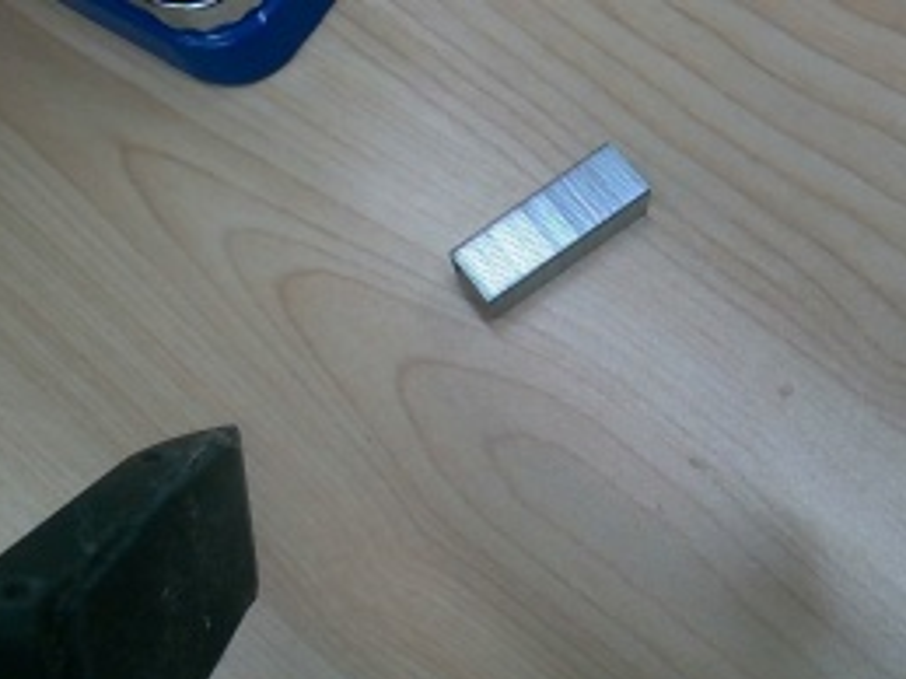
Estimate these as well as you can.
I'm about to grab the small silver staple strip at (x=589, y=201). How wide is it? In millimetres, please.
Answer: ~14 mm
